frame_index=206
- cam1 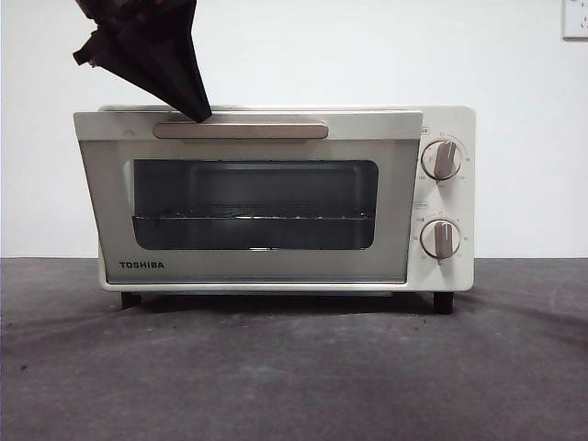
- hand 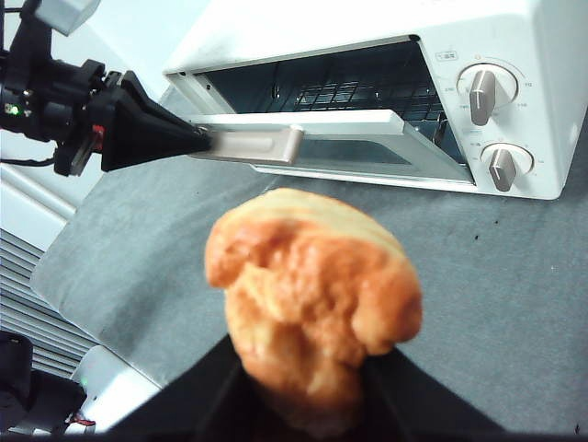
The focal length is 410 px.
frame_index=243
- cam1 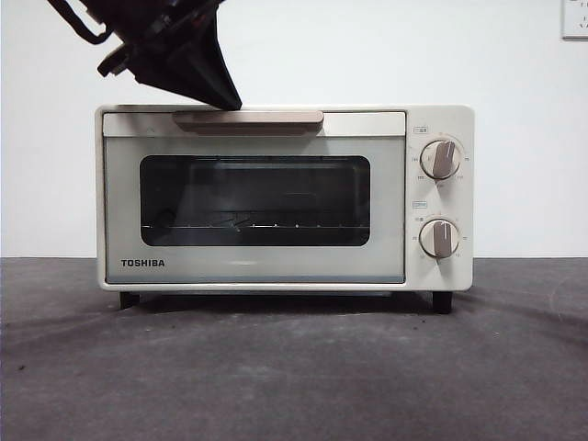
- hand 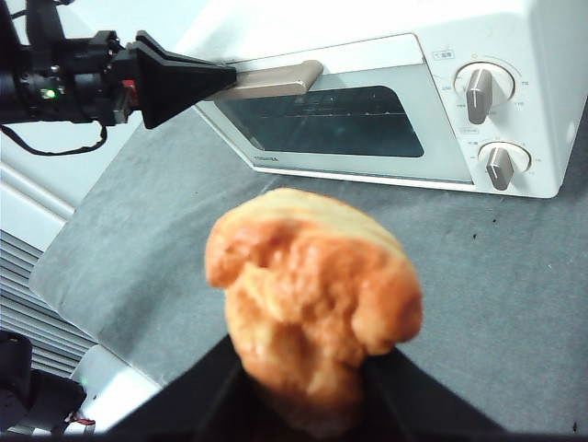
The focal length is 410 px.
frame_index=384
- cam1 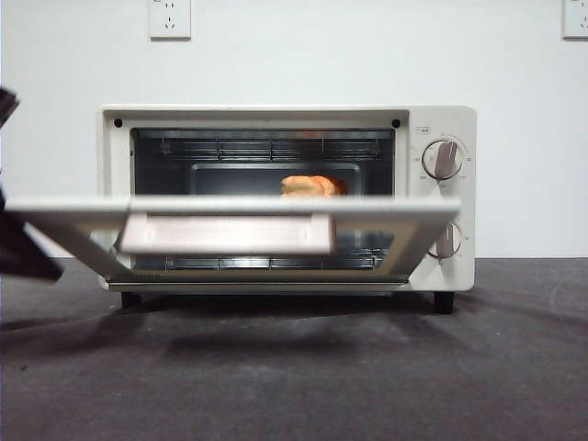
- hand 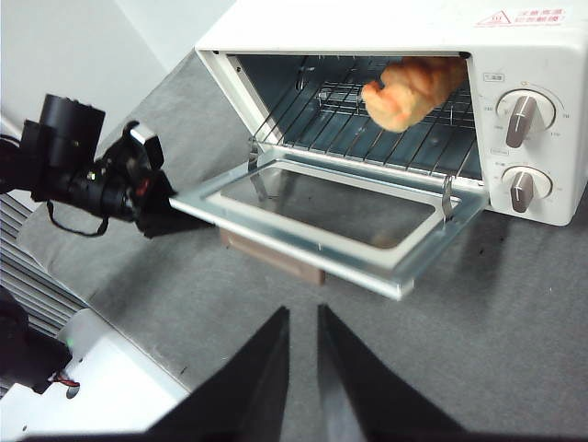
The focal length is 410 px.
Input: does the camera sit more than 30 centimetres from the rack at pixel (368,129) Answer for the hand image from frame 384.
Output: Yes.
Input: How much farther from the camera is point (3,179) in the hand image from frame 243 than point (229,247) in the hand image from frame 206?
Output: 124.5 centimetres.
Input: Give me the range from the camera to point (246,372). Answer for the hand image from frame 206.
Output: 8.5 centimetres.
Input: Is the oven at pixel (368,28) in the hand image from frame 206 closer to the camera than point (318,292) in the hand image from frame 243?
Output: No.
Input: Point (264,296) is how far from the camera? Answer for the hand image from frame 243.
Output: 8.2 centimetres.
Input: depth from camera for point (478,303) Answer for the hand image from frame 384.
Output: 37.0 centimetres.
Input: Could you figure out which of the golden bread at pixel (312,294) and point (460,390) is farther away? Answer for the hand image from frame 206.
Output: Point (460,390).
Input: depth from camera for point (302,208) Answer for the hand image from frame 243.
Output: 9.6 centimetres.
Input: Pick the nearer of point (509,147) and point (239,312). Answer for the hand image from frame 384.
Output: Point (509,147).
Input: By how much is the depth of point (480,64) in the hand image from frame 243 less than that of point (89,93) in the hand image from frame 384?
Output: 120.8 centimetres.
